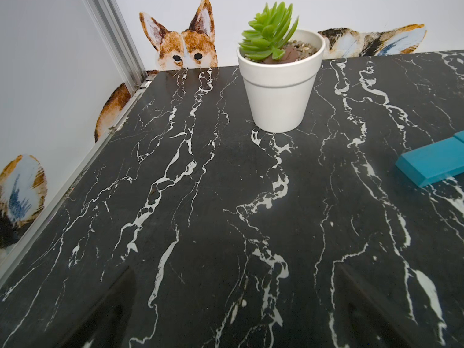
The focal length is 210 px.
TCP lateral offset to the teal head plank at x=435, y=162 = Right 18.2 cm.
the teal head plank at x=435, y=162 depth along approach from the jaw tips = 10.4 cm.
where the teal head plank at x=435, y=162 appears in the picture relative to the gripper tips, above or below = Above.
